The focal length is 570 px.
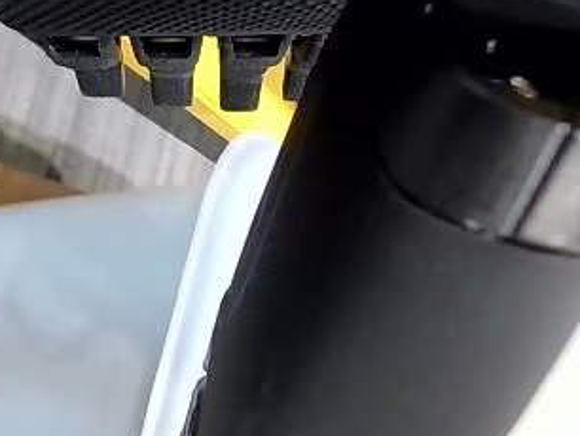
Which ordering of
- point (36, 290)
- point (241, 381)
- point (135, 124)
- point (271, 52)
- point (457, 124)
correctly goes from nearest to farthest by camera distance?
point (457, 124) < point (241, 381) < point (271, 52) < point (36, 290) < point (135, 124)

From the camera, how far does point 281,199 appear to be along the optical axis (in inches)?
3.52

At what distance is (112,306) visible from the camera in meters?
0.399

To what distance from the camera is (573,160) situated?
0.068 m

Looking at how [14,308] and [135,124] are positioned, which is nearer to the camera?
[14,308]

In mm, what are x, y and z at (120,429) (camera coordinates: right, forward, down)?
(-107, 365, 131)

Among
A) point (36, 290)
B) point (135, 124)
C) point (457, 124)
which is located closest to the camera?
point (457, 124)

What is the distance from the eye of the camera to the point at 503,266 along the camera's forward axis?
7.5cm

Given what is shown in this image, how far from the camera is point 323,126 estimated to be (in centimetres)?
8.0

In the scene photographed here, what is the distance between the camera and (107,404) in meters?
0.378

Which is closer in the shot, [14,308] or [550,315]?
[550,315]

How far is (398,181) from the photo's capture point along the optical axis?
7.4 cm

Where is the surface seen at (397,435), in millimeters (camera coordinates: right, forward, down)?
(15, 93, 32)

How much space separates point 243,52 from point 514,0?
89 mm

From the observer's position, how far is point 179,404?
0.341 meters

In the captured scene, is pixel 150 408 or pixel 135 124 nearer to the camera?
pixel 150 408

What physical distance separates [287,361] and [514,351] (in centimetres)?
3.2

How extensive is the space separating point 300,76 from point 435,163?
0.099m

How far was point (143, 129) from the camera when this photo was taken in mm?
924

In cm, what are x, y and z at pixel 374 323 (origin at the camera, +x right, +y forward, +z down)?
(1.1, 8.4, 1.4)

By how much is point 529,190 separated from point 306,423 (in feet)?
0.165
